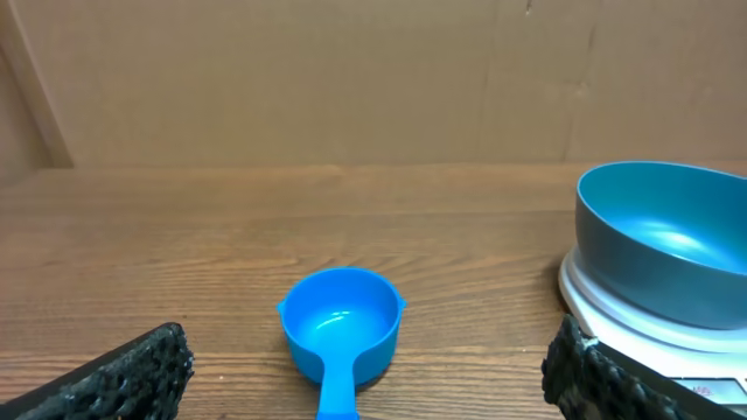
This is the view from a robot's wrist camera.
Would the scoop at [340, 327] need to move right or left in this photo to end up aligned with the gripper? right
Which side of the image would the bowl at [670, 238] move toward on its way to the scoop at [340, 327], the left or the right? left
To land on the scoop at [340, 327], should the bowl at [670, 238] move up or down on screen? down
